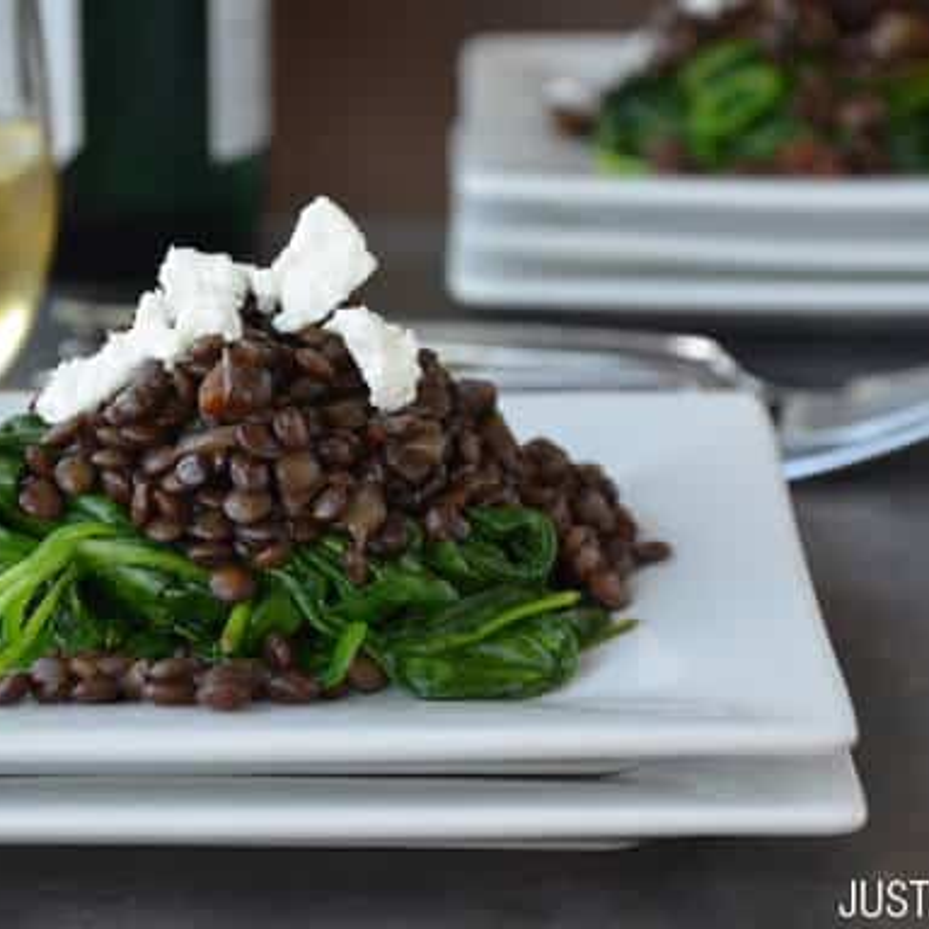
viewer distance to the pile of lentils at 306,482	46.9 centimeters.
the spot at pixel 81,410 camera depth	48.2 centimeters.
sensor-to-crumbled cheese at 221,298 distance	48.1 centimeters.
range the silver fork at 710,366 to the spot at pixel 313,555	19.2 centimeters.
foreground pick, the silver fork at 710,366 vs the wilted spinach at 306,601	The wilted spinach.
